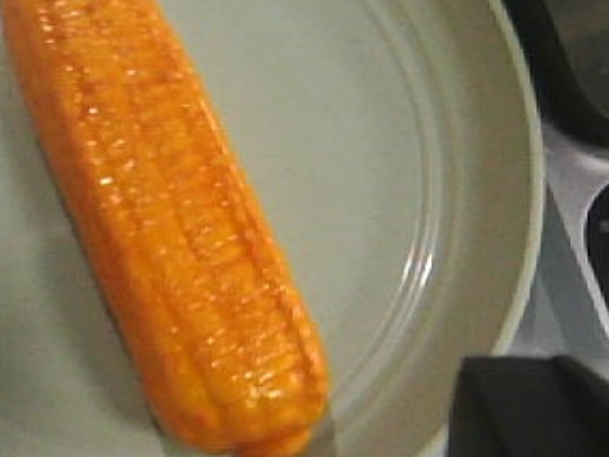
The depth of the surface at (592, 135) is 26 cm.
The surface at (475, 372) has a depth from the camera of 11 cm.
Relative to the camera, the surface at (52, 449) sits at a depth of 23 cm.
Between the surface at (201, 191) and the surface at (464, 287), the one lying at greater depth is the surface at (464, 287).
Seen from the camera, the surface at (569, 7) lies at a depth of 26 cm.
The scene depth at the surface at (592, 92) is 26 cm.
The surface at (569, 7) and the surface at (52, 449) are 16 cm apart.
